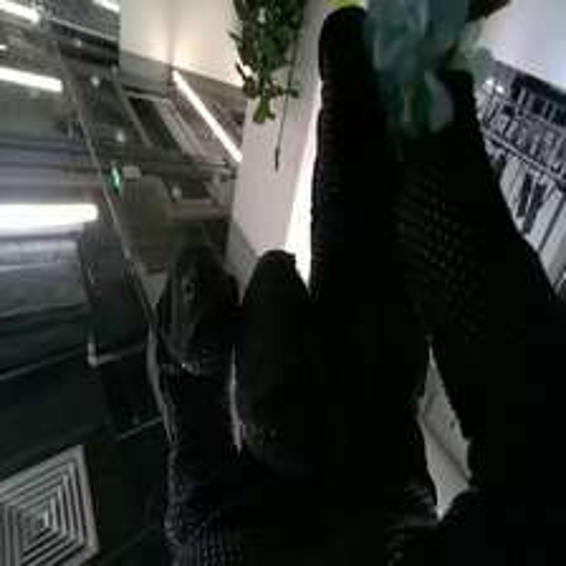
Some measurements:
Q1. What is the depth value of the spot at pixel (x=36, y=319)?
A1. 2.30 m

Q2. what depth is the spot at pixel (x=79, y=385) at
A2. 2.20 m

Q3. What's the camera depth reading for the spot at pixel (x=41, y=344)?
A3. 2.23 m

Q4. Which of the spot at pixel (x=61, y=466) or the spot at pixel (x=21, y=304) is the shorter distance from the camera?
A4. the spot at pixel (x=61, y=466)

